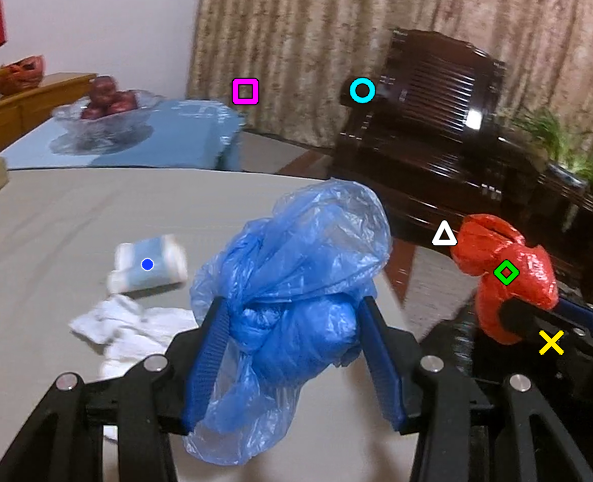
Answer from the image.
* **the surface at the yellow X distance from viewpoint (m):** 0.10
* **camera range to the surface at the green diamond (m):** 0.14
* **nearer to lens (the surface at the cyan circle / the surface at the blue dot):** surface at the blue dot
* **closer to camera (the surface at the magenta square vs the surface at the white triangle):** surface at the white triangle
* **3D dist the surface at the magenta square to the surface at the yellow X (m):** 2.41
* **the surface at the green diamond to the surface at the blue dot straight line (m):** 0.29
